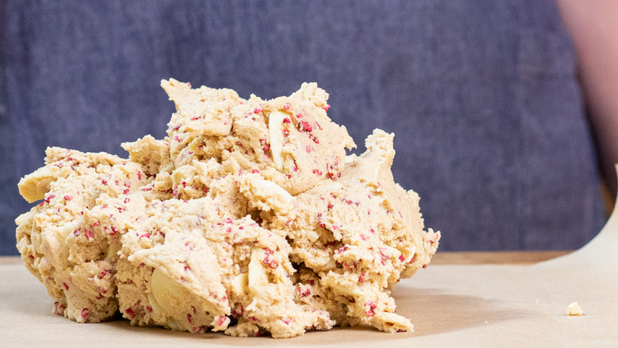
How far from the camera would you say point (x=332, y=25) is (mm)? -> 1044 millimetres.
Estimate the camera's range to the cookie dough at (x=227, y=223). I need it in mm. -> 743 millimetres.
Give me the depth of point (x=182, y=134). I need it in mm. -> 784 millimetres.
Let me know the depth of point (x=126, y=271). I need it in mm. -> 746 millimetres.
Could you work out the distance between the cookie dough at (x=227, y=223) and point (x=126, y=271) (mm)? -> 58 millimetres.
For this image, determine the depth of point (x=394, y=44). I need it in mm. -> 1055 millimetres.
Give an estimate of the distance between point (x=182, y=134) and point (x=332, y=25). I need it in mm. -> 285 millimetres.
